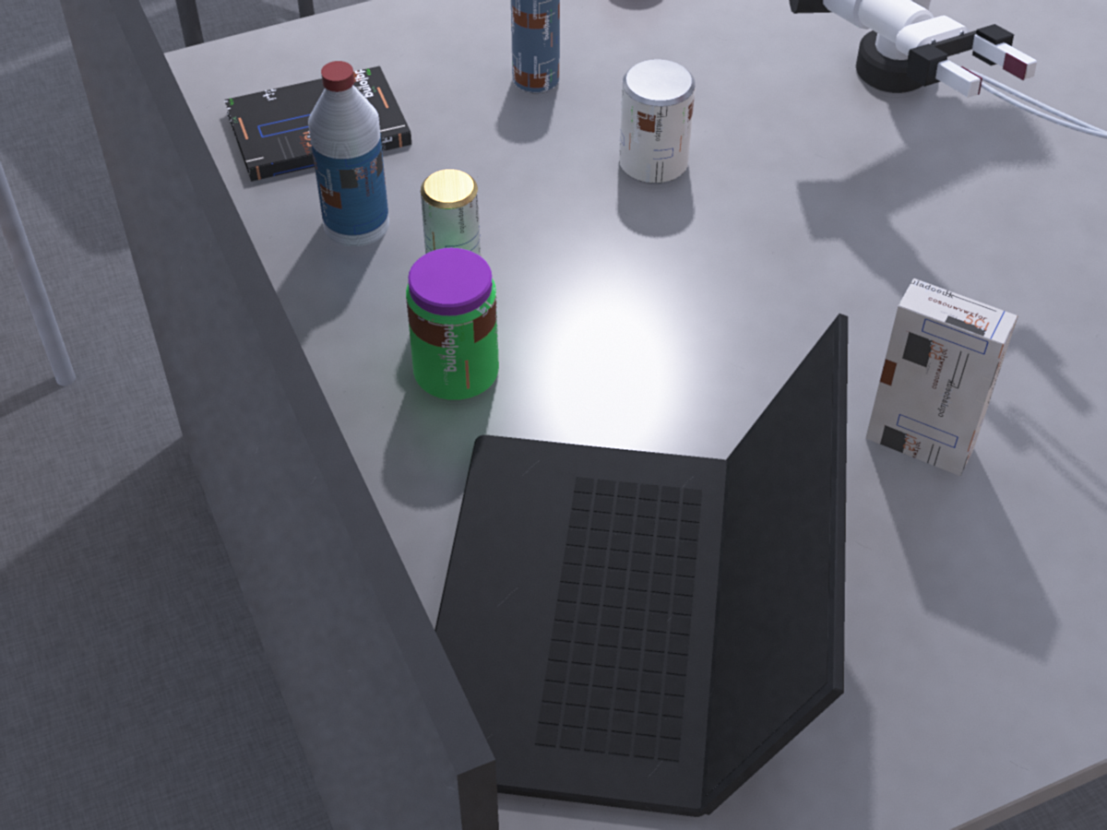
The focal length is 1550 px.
The physical width of the can located at (656, 121) comes out to 0.07 m.
Physically, the can located at (656, 121) is about 0.13 m in length.
The width across the bottle located at (348, 160) works out to 0.07 m.
From the viewpoint of this photo, the bottle located at (348, 160) is 1.49 m away.
Of the pair the laptop located at (654, 602) and the can located at (656, 121), the one farther out is the can.
